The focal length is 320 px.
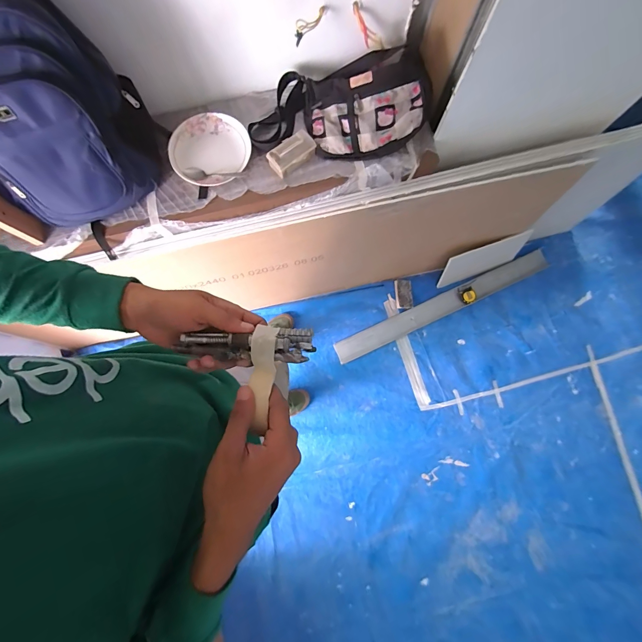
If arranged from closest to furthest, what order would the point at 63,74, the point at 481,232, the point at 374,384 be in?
the point at 63,74
the point at 481,232
the point at 374,384

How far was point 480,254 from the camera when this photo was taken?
1528 mm

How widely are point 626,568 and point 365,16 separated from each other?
2.153 metres

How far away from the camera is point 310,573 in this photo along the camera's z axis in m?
1.317

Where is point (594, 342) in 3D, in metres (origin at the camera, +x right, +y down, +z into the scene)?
(1.263, 0.101, 1.474)

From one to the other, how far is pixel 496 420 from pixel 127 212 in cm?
159.0

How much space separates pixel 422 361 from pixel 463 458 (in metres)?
0.446

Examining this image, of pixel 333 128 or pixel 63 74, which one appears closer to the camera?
pixel 63 74

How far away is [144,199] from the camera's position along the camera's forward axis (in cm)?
87.6

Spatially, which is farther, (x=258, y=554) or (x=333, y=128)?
(x=258, y=554)

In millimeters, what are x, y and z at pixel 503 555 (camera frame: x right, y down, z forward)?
(749, 962, 1308)

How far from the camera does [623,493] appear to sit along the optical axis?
1.385 m

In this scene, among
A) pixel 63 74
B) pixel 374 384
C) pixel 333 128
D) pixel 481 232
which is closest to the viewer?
pixel 63 74

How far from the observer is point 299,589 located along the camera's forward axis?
51.59 inches

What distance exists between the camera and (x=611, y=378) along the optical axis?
1469 millimetres

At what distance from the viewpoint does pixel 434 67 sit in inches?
37.96

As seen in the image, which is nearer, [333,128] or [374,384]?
[333,128]

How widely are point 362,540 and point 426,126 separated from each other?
4.987 ft

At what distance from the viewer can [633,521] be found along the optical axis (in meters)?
1.354

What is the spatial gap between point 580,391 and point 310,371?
48.21 inches

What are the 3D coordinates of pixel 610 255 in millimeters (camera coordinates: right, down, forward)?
(1421, -321, 1567)

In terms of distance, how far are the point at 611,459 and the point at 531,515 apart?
1.499ft

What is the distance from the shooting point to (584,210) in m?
1.386
